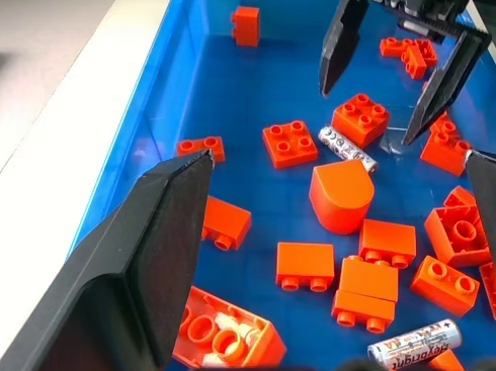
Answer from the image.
the blue bin range from camera (m) = 0.305
width (the orange brick at column 438, row 283) (m) = 0.020
max dimension of the orange brick at column 438, row 283 (m) = 0.030
